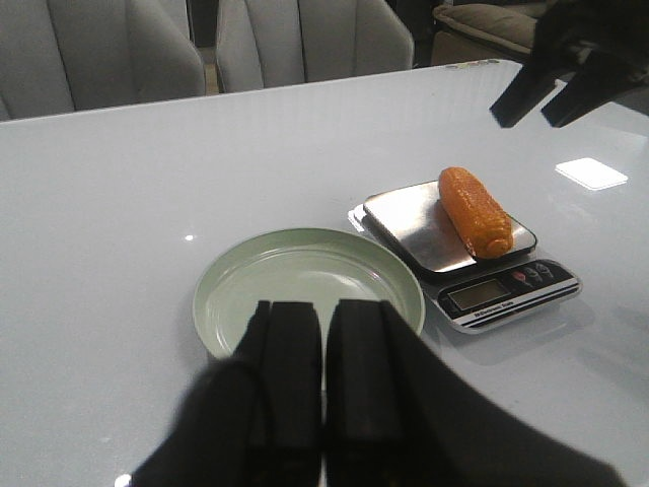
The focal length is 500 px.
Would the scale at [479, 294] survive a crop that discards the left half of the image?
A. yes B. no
A. yes
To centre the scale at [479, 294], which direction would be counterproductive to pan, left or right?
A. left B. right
A. left
